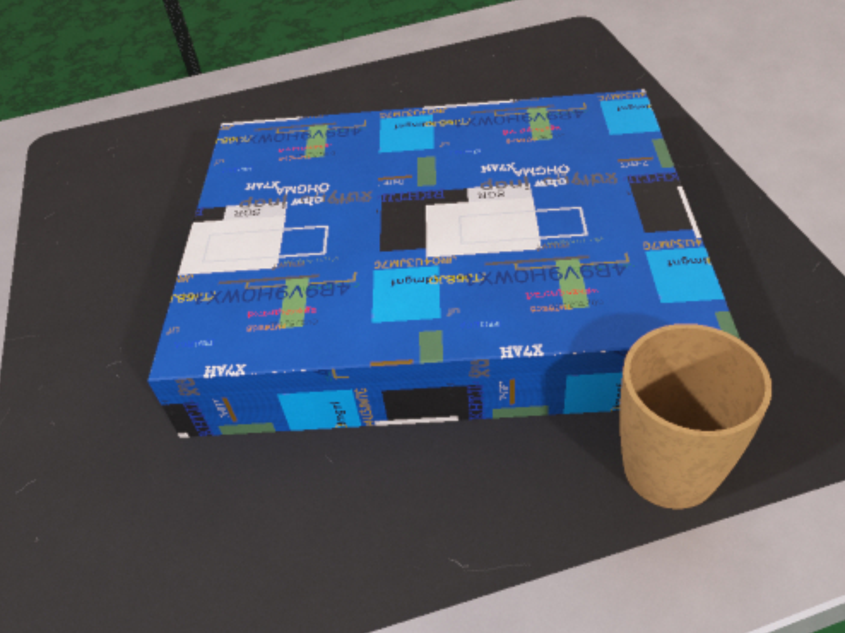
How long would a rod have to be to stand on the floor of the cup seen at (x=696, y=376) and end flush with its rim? 6 cm.
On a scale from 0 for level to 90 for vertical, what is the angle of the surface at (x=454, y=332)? 0°.
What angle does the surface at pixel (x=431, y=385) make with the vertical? 0°.
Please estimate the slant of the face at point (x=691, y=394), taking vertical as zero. 7°.
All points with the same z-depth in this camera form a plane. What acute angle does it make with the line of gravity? 47°.
